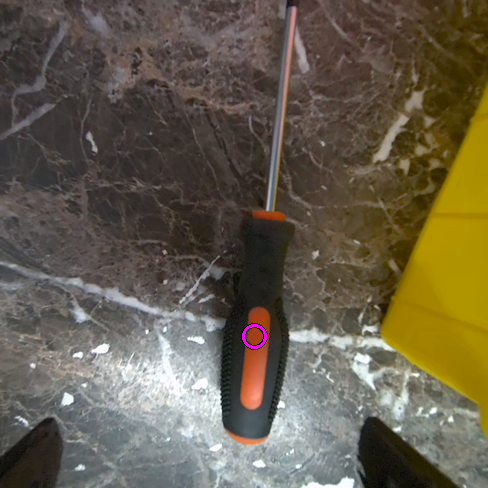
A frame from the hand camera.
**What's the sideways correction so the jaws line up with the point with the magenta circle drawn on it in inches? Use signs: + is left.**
-0.8

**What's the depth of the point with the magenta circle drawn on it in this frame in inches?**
5.1

